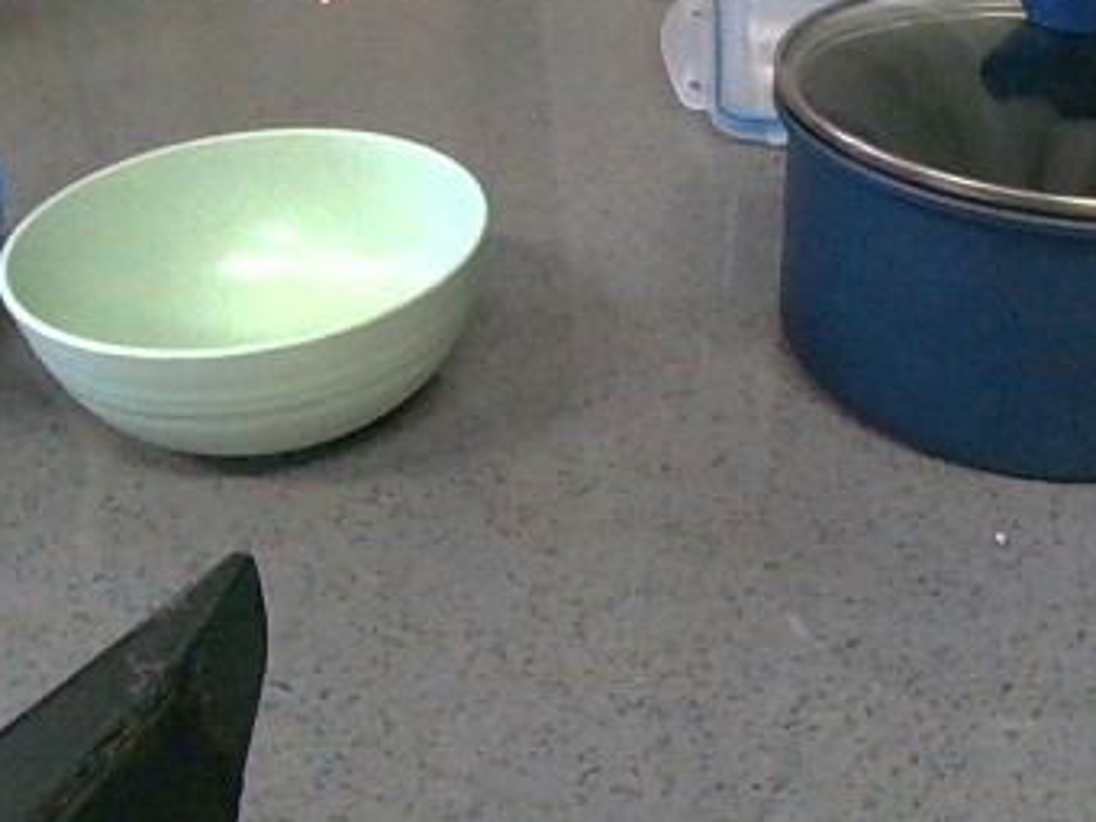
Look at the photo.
object width the green bowl:
12 cm.
the green bowl camera distance:
42 cm.
camera depth of the whole pot:
32 cm.
